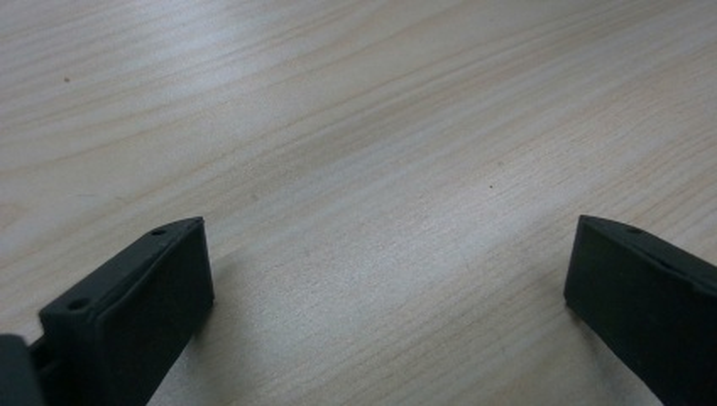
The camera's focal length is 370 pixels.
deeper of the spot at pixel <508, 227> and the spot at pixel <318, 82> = spot at pixel <318, 82>
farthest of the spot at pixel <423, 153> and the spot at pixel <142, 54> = spot at pixel <142, 54>
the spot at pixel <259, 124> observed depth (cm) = 16
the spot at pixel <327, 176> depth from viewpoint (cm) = 14
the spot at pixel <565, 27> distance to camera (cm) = 19
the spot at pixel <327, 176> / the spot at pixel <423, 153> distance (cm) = 4
